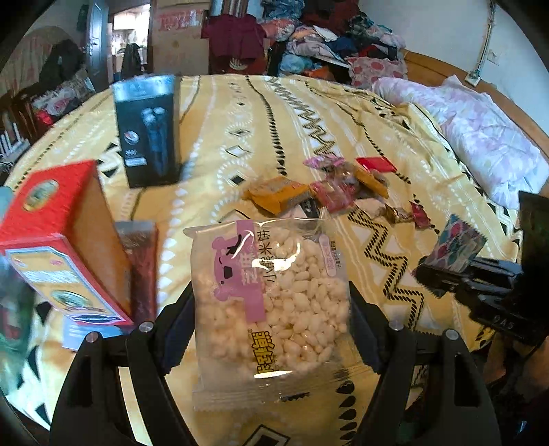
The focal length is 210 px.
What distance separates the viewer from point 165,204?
0.29m

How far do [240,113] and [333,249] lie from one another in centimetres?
57.8

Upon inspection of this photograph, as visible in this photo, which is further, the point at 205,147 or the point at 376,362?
the point at 205,147

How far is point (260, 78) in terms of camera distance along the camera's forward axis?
92.4 centimetres

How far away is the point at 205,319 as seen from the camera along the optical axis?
0.278 ft

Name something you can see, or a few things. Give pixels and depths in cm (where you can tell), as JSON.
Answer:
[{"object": "yellow bedspread", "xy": [274, 113], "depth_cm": 59.0}, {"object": "dark red box", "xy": [140, 264], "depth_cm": 21.1}, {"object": "pink quilt", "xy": [480, 127]}, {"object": "black shaver box", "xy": [147, 130], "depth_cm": 25.1}]

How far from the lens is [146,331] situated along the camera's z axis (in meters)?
0.07

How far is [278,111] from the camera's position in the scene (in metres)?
0.61

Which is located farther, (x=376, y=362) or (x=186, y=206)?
(x=186, y=206)

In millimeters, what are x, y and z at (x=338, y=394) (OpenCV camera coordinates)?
(66, 170, 159)

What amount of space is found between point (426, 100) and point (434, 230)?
598 millimetres

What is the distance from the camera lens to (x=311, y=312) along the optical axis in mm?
90

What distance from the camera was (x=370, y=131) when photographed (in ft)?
2.01

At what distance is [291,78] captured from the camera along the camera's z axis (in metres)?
1.02

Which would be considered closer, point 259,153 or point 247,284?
point 247,284

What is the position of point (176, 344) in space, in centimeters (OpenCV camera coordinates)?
(-3.9, 4.6, 6.9)

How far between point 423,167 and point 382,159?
0.18 m

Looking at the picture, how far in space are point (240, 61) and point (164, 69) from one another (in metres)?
0.57
